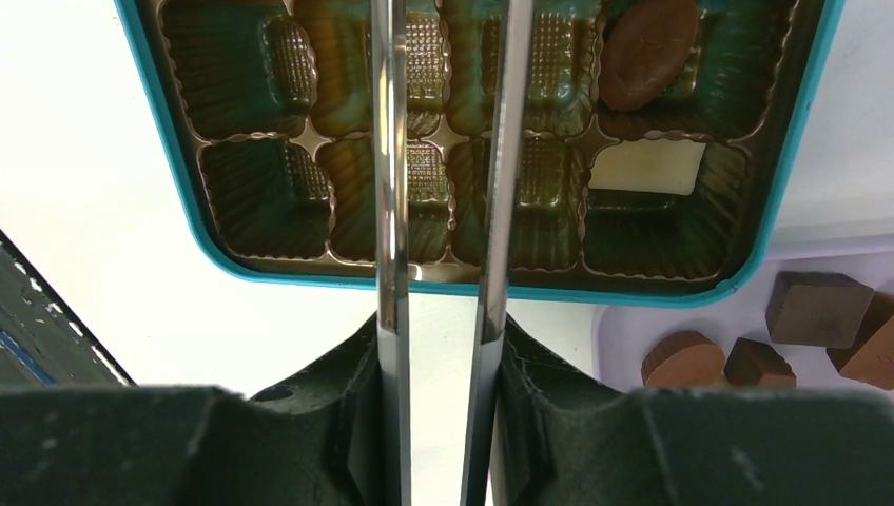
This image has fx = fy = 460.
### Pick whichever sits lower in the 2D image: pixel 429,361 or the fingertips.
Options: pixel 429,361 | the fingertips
pixel 429,361

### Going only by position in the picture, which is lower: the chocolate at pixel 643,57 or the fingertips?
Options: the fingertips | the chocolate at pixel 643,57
the fingertips

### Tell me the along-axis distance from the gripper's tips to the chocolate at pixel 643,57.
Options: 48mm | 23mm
48mm

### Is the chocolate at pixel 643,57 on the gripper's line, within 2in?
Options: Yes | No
No

